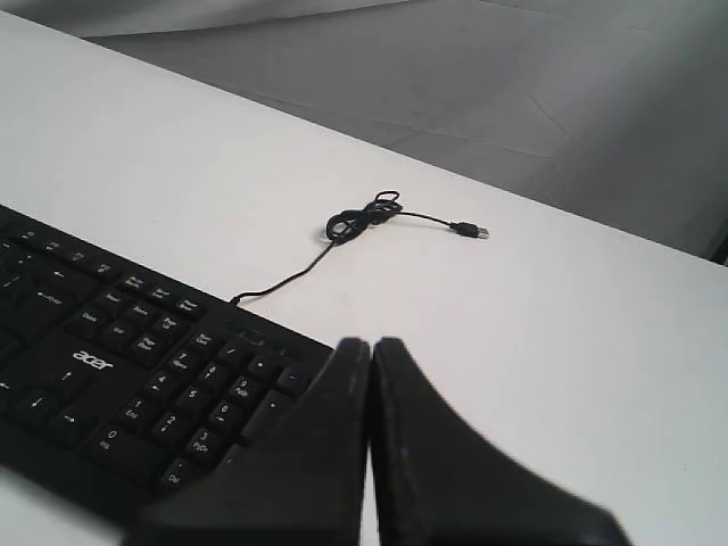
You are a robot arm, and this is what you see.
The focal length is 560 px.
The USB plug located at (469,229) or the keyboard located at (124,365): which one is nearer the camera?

keyboard

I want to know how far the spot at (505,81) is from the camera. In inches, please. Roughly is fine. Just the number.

40

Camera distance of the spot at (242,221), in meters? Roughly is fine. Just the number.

0.48

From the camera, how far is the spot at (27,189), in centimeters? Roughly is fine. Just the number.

44

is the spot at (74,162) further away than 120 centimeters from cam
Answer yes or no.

No.

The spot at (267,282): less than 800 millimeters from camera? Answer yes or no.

Yes.

